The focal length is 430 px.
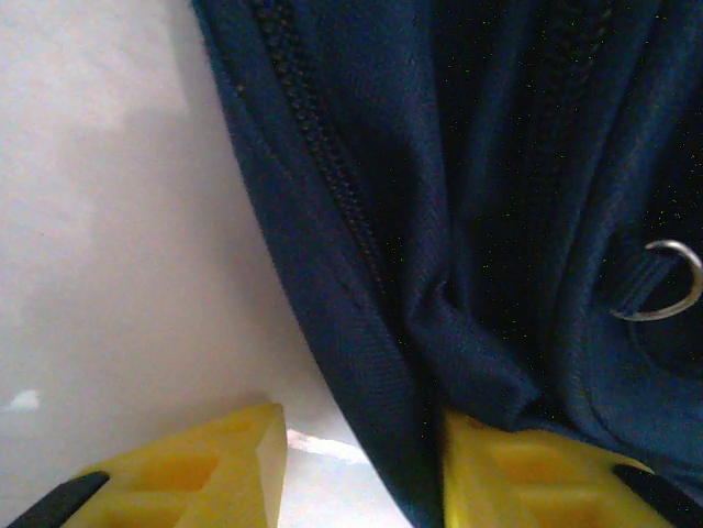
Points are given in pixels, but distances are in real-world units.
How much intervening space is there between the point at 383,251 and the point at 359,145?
19 millimetres

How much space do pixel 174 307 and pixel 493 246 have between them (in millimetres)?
64

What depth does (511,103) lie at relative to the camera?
0.251 ft

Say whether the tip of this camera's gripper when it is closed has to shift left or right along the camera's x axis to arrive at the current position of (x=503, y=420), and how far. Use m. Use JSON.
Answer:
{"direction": "right", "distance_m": 0.024}

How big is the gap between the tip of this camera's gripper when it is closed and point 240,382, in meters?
0.03

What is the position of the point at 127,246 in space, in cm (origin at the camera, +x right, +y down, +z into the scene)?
(-4.1, -0.3, 7.9)

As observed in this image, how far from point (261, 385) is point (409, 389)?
1.32 inches

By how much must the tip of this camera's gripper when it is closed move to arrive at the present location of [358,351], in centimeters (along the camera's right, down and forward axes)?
(0.0, -1.9, -1.8)

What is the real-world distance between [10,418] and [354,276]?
0.222ft

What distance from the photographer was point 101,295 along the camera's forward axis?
0.260ft

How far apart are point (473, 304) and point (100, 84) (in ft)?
0.26

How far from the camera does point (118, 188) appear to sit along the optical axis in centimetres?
7.7

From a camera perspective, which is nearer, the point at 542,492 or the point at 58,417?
the point at 542,492

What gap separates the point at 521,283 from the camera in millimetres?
85

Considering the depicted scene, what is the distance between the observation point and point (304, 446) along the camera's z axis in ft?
0.33

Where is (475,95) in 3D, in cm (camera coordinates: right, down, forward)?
(2.2, -3.0, 7.8)

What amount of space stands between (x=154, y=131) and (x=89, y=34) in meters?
0.02

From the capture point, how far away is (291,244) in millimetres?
73

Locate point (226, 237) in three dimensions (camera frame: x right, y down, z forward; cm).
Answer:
(-2.5, -0.5, 8.6)

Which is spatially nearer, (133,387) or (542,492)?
(542,492)

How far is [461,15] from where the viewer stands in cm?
7.4

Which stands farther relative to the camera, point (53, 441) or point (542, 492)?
point (53, 441)

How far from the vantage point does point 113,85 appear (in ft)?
0.24

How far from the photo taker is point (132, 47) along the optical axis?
0.07 metres
